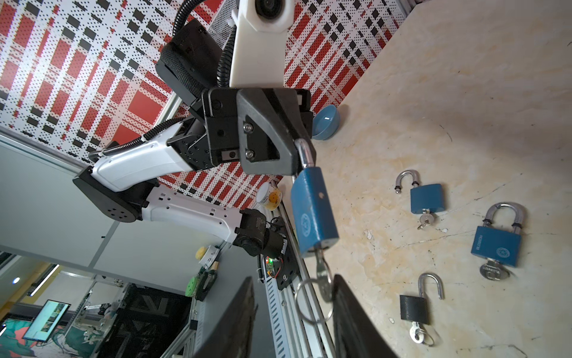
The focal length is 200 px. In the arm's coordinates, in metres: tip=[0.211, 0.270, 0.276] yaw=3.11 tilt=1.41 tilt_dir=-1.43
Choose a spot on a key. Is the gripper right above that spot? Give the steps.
Key: pixel (323, 276)
Spot straight below the gripper: (287, 289)
Error right in the picture ≈ 0.017 m
Error up in the picture ≈ 0.002 m
Picture right, in the arm's axes = (cos(yaw), sin(yaw)) = (cos(3.11), sin(3.11)) = (-1.000, 0.032)
Picture up, in the arm's axes = (-sin(yaw), cos(yaw)) = (-0.032, -1.000)
Move = error right × picture right + error up × picture up = 0.017 × (-1.000, 0.032) + 0.002 × (-0.032, -1.000) = (-0.017, -0.001) m
Goal = tip + move = (0.211, 0.270) + (-0.017, -0.001) = (0.194, 0.269) m
Distance to move = √((-0.017)² + (-0.001)²) = 0.017 m
Lined up (within 0.02 m)? 0.017 < 0.02, so yes
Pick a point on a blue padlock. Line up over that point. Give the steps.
Blue padlock: pixel (312, 213)
Spot straight below the gripper: (287, 289)
Error right in the picture ≈ 0.026 m
Error up in the picture ≈ 0.021 m
Picture right, in the arm's axes = (cos(yaw), sin(yaw)) = (cos(3.11), sin(3.11)) = (-1.000, 0.032)
Picture up, in the arm's axes = (-sin(yaw), cos(yaw)) = (-0.032, -1.000)
Move = error right × picture right + error up × picture up = 0.026 × (-1.000, 0.032) + 0.021 × (-0.032, -1.000) = (-0.027, -0.020) m
Goal = tip + move = (0.211, 0.270) + (-0.027, -0.020) = (0.184, 0.250) m
Distance to move = √((-0.027)² + (-0.020)²) = 0.034 m
Already lined up (within 0.02 m)? 0.034 ≥ 0.02, so no
